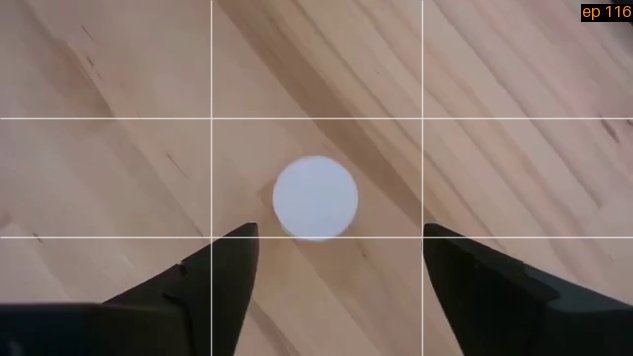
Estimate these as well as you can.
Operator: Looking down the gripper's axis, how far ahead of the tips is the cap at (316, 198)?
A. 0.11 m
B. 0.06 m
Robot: B.
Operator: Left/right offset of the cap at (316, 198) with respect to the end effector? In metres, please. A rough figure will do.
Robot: left 0.01 m
